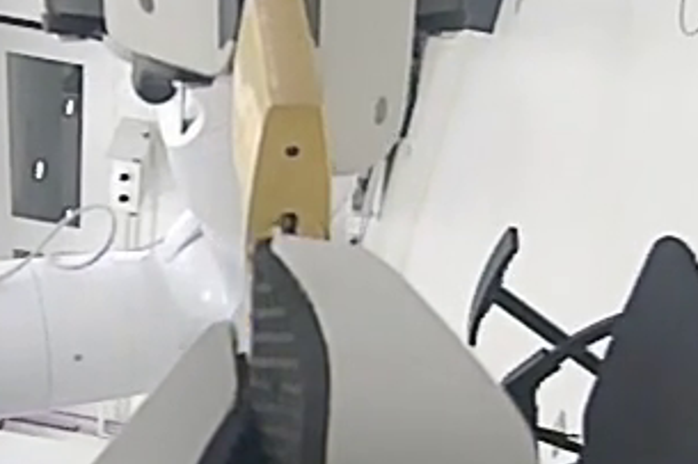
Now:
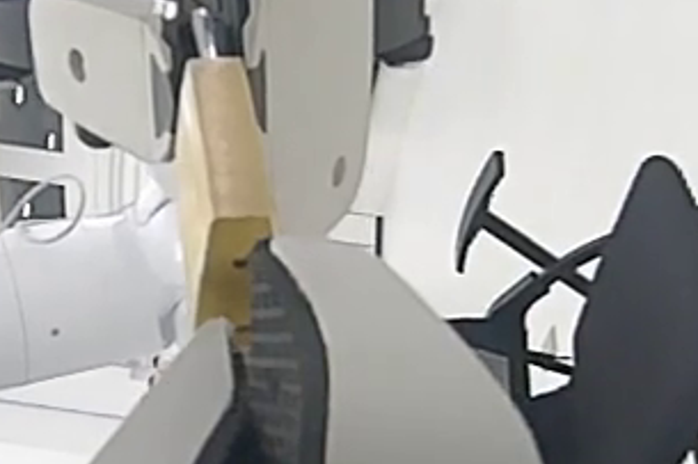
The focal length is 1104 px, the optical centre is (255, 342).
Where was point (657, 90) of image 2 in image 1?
[670, 173]
